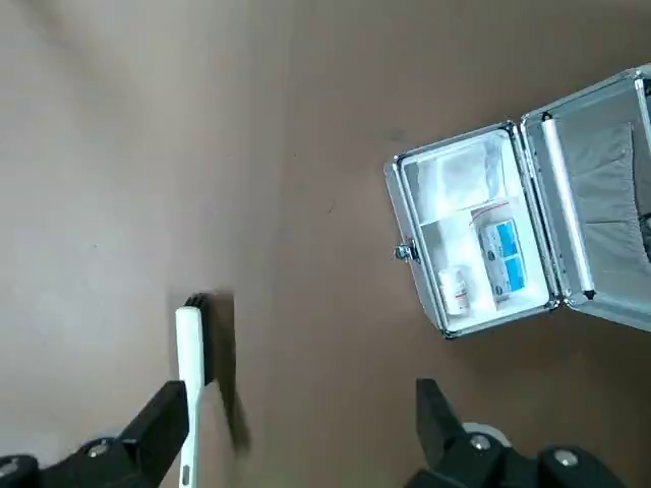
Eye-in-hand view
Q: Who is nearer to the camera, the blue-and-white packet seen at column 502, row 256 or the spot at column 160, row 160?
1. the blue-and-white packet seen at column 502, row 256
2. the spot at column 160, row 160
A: 1
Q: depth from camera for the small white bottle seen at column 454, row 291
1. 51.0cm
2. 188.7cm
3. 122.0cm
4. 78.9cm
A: 1
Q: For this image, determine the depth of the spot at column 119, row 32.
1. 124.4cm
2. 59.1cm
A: 2
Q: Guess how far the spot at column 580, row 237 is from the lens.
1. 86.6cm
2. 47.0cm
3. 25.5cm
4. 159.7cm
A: 2
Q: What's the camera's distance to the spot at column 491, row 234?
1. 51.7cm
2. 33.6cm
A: 1
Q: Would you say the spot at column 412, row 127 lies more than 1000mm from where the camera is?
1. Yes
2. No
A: 2
